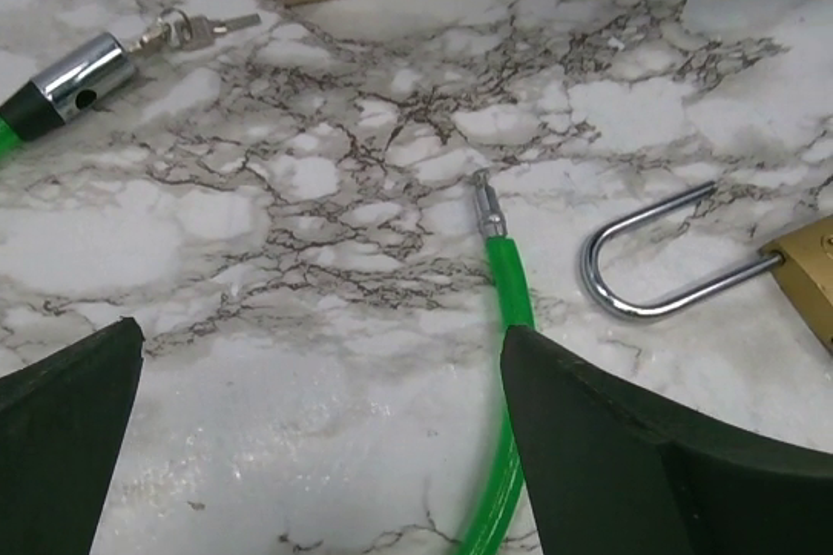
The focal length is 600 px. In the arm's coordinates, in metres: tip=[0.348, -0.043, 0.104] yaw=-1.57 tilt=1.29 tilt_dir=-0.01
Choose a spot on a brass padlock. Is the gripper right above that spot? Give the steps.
Brass padlock: at (796, 258)
Where the gripper would land: (317, 408)
Error right in the image ≈ 0.198 m
Error up in the image ≈ 0.060 m
Image right, in the arm's axes = (cos(yaw), sin(yaw)) = (cos(-1.57), sin(-1.57)) = (0.001, -1.000)
Image up, in the arm's axes = (-sin(yaw), cos(yaw)) = (1.000, 0.001)
Move = error right · image right + error up · image up = 0.198 · (0.001, -1.000) + 0.060 · (1.000, 0.001) = (0.060, -0.198) m
New position = tip + move = (0.348, -0.043) + (0.060, -0.198) = (0.408, -0.241) m
Distance to move = √(0.060² + (-0.198)²) = 0.207 m
Lined up (within 0.02 m)? 0.207 ≥ 0.02, so no
